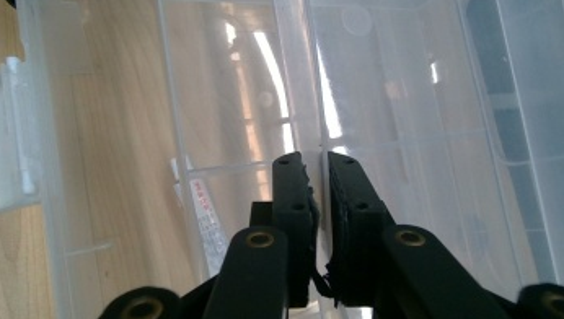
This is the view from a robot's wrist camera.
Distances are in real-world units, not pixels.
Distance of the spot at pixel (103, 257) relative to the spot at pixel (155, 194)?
0.055 metres
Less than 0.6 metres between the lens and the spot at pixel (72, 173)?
yes
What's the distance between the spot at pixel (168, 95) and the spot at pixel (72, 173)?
0.088 metres
